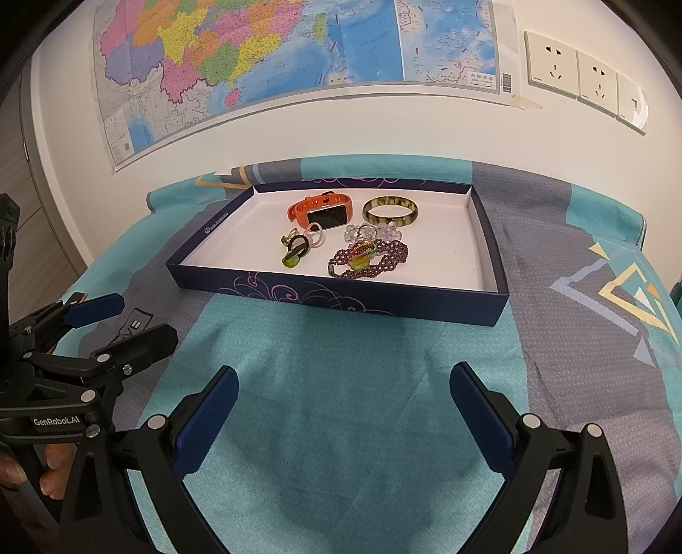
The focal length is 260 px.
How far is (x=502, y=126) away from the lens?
0.255 m

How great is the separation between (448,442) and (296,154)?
1.381 ft

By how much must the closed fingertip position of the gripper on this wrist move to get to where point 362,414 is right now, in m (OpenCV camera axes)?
(0.010, 0.029, 0.003)

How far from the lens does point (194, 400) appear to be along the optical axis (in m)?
0.073

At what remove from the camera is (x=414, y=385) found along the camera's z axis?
0.140 metres

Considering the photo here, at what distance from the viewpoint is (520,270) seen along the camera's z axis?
0.639ft

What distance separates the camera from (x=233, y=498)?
0.325 ft

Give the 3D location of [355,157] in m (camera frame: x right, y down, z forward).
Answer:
(0.019, -0.202, 0.346)

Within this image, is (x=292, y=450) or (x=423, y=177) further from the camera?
(x=423, y=177)

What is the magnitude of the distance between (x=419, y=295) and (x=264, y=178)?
1.161 ft

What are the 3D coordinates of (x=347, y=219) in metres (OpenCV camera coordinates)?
(0.005, -0.080, 0.270)

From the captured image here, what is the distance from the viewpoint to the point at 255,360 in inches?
6.56

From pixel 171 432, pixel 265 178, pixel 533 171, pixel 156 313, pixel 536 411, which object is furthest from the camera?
pixel 265 178

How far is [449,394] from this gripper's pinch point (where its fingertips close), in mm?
63

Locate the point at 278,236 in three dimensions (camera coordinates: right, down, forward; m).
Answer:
(-0.071, -0.064, 0.275)

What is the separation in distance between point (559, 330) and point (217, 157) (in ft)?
1.828

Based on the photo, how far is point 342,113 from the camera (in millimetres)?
313

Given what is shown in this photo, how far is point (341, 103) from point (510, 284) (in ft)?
1.063

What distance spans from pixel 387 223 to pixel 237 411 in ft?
0.701

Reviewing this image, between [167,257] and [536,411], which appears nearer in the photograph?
[536,411]

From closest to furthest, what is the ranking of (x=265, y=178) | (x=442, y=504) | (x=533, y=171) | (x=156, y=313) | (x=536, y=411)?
(x=442, y=504) < (x=536, y=411) < (x=156, y=313) < (x=533, y=171) < (x=265, y=178)

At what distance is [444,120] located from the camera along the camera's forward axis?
0.920ft

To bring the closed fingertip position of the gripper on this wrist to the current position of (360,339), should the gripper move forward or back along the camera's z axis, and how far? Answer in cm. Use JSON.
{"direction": "forward", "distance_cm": 4.0}

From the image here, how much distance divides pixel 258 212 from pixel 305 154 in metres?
0.131

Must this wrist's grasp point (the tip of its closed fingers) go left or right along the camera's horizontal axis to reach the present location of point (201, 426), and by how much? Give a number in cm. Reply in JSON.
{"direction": "left", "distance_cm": 4.7}

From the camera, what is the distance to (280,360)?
16.5 centimetres

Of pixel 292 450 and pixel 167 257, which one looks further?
pixel 167 257
